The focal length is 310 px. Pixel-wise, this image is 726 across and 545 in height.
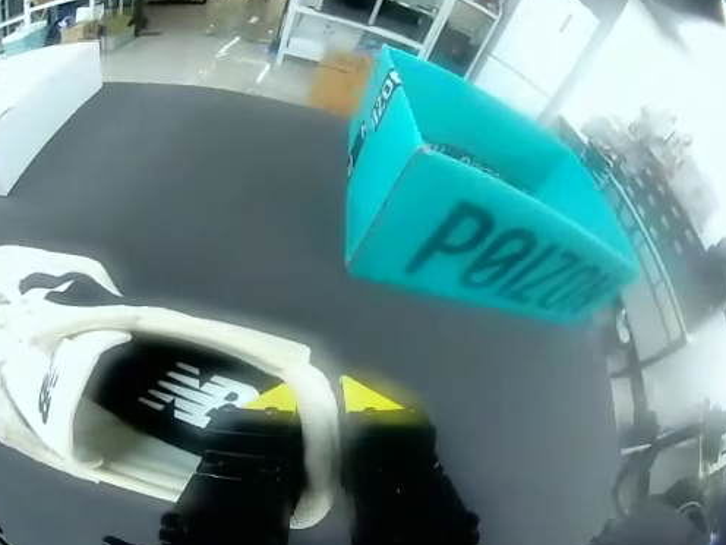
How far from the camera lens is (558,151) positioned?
47.1 centimetres

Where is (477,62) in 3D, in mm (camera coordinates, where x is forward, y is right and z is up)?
(2147, 1087, 1832)

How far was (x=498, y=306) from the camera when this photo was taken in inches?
14.26

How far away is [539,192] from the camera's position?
1.791ft

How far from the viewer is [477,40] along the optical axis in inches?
79.87

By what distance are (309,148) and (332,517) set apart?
426 millimetres

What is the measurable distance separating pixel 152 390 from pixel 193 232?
0.174 meters

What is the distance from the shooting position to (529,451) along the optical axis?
27.7 centimetres

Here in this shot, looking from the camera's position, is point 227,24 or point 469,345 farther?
point 227,24

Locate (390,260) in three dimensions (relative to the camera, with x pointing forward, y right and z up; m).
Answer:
(0.290, 0.025, 0.012)

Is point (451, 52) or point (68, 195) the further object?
point (451, 52)

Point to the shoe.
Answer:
(87,350)

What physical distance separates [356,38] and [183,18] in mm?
2512

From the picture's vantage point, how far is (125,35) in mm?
1673

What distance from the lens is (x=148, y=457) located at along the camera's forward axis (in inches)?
4.59

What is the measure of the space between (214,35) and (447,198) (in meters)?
3.556

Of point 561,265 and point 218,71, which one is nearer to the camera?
point 561,265

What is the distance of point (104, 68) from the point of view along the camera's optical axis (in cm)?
148.9
